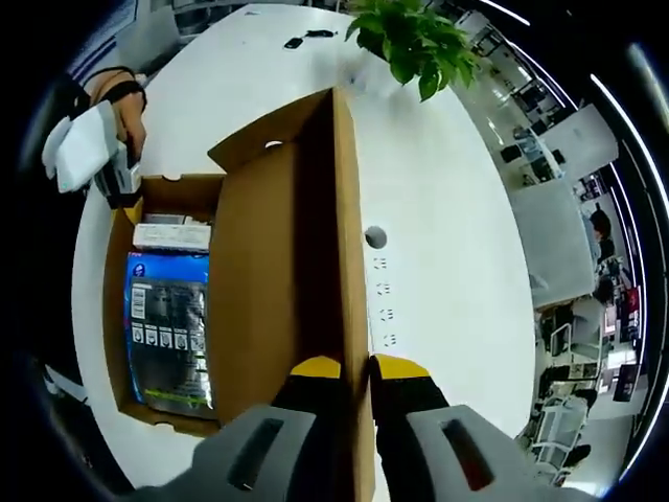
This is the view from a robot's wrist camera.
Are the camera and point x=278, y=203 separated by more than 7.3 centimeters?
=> yes
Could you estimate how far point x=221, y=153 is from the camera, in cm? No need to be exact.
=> 19 centimeters
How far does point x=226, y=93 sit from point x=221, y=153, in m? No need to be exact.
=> 0.32 meters
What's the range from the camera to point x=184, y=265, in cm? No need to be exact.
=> 21 centimeters
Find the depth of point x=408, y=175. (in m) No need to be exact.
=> 0.44 meters
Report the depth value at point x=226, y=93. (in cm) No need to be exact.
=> 33 centimeters
